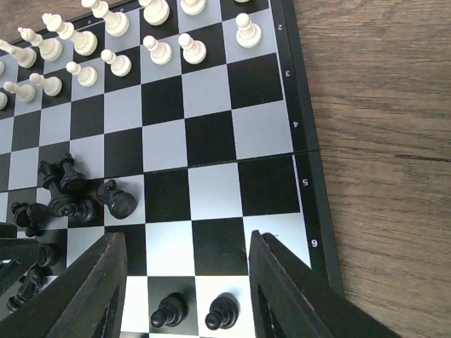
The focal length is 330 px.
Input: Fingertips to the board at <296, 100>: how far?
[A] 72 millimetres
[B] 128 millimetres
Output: [B] 128 millimetres
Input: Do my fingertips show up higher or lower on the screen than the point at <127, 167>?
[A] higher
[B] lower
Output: [B] lower
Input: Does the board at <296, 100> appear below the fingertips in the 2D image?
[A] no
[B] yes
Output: [A] no
